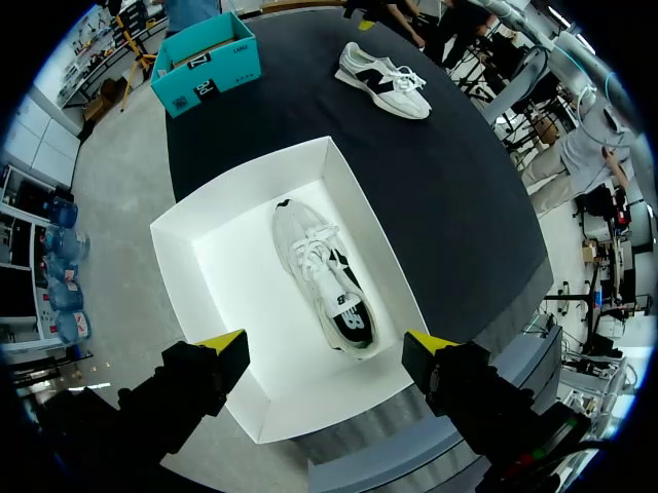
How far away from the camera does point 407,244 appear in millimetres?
426

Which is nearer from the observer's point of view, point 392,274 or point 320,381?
point 392,274

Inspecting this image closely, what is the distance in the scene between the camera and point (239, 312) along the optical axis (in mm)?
376

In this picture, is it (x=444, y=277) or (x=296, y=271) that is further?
(x=444, y=277)

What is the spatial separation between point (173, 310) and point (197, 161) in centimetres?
109.4

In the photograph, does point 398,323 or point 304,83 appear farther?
point 304,83

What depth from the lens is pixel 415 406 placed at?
1.257 ft

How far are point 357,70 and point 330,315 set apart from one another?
589 millimetres

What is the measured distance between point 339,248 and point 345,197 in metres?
0.085

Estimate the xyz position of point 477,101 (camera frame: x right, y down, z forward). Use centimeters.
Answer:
(111.6, -111.7, 102.1)

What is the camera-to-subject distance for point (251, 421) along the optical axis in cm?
25.0

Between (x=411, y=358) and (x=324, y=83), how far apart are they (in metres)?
0.637

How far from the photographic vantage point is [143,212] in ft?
3.656

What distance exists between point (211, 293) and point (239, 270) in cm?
7.5

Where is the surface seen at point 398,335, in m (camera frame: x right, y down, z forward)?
(0.141, 0.166, 0.392)

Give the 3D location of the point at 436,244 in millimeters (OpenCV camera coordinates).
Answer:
(238, -14, 432)

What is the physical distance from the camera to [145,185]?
113.5 centimetres

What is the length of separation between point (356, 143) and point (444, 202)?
24.7 centimetres

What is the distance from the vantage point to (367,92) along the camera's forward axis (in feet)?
1.546

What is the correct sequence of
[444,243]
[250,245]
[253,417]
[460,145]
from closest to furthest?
[253,417], [250,245], [444,243], [460,145]

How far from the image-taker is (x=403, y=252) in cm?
42.3

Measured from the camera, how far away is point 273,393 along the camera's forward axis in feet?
1.177

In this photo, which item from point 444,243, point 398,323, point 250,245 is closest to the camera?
point 398,323
